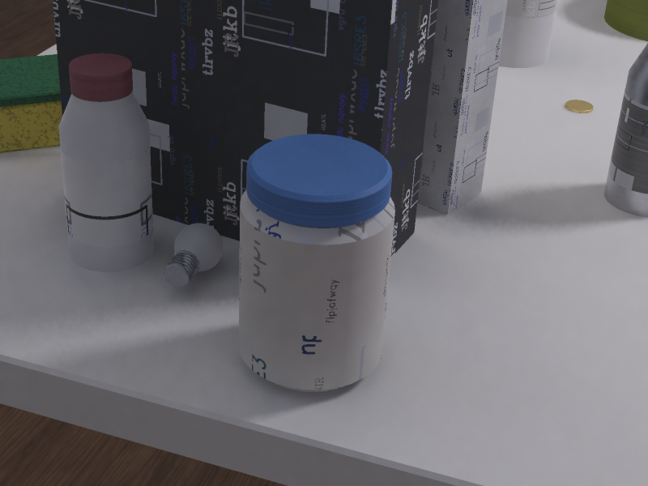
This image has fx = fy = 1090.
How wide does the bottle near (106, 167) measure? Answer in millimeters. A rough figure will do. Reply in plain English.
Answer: About 43 mm.
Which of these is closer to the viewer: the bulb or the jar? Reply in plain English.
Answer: The closer one is the jar.
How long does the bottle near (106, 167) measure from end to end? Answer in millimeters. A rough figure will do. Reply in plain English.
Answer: 111 mm end to end.
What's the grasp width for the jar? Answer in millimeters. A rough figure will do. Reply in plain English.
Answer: Best guess: 64 mm.
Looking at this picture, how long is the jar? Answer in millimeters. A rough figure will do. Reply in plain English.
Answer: around 113 mm
